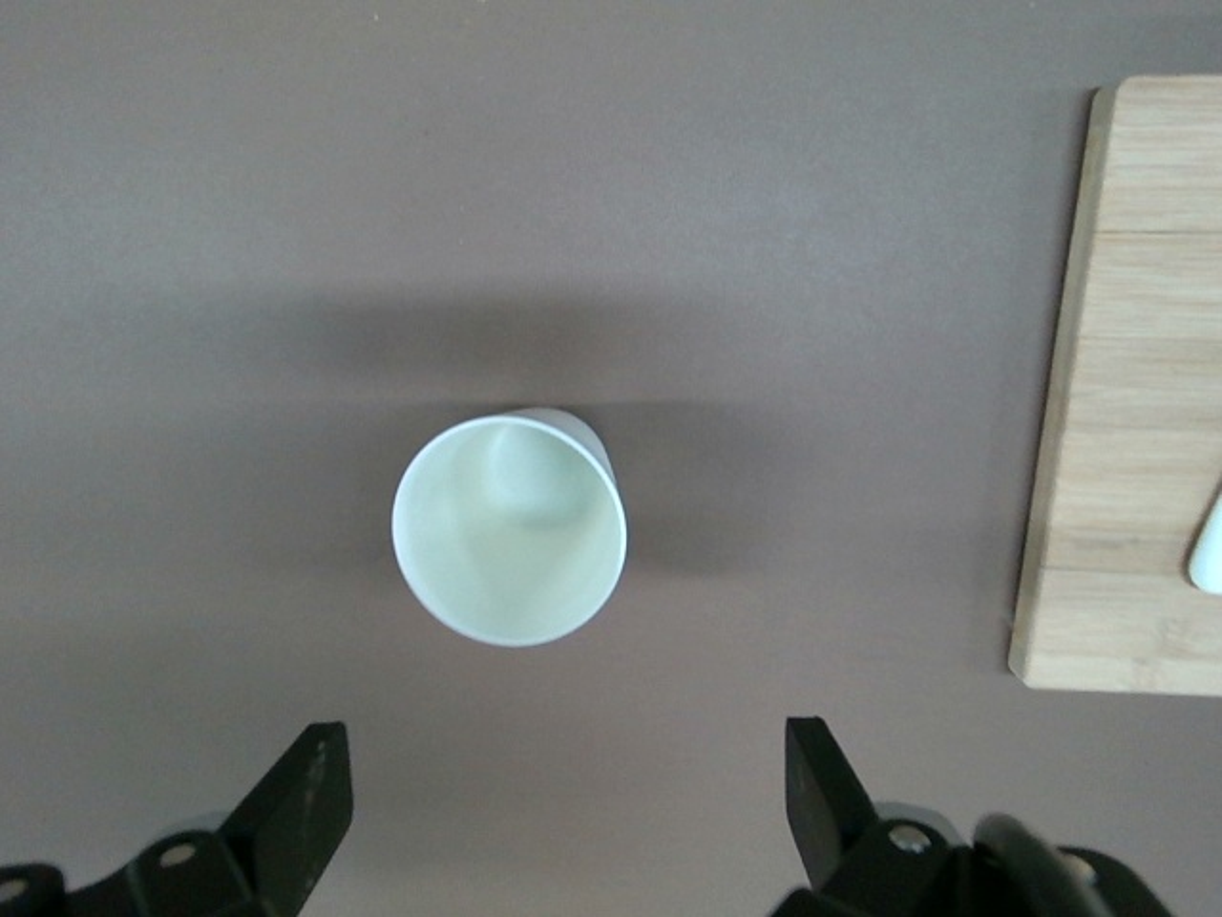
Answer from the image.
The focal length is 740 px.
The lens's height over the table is 300 mm.
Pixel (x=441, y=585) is 69 mm above the table.
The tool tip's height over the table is 155 mm.
